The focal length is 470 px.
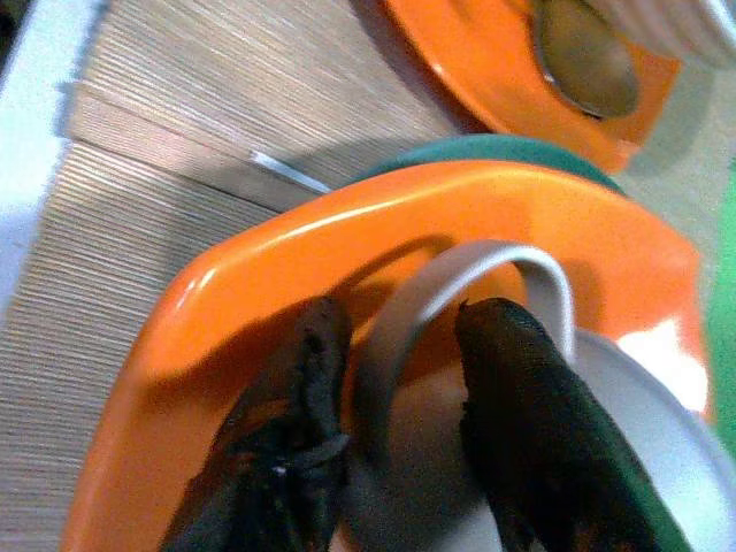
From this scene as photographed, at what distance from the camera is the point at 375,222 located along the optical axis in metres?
0.090

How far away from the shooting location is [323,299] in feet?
0.320

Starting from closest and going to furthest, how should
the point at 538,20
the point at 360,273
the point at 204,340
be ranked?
the point at 204,340
the point at 360,273
the point at 538,20

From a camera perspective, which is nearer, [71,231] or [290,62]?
[71,231]

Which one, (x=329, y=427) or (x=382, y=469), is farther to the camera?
(x=382, y=469)

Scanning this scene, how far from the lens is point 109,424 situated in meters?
0.082

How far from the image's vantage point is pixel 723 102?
253mm

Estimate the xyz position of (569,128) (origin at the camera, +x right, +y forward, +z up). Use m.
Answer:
(0.077, 0.174, 0.055)

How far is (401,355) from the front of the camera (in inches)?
3.52

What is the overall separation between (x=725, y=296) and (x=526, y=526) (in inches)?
10.89

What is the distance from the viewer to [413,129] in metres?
0.149

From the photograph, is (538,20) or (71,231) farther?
(538,20)

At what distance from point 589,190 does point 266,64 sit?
0.291 ft

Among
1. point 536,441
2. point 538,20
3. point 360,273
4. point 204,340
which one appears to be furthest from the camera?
point 538,20

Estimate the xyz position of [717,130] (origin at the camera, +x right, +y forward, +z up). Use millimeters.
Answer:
(192, 251, 79)

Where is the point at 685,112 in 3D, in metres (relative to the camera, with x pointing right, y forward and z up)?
(0.162, 0.233, 0.082)

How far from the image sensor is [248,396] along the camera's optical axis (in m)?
0.070

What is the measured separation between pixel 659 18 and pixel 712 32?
17 millimetres

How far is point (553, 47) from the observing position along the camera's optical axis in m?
0.171

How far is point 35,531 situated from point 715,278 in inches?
12.59

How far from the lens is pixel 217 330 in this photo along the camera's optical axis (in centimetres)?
8.6

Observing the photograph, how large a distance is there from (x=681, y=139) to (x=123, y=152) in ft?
0.824

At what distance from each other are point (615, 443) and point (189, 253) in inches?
3.91
